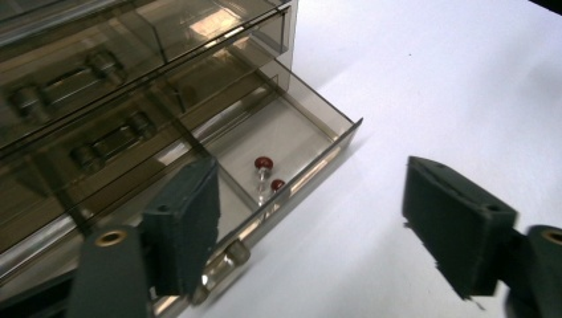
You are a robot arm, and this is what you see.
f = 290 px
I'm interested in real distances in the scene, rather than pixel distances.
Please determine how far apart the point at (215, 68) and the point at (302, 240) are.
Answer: 10.4 centimeters
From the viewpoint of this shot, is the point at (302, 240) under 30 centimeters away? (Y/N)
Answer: Y
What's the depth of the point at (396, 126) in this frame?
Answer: 20.8 centimeters
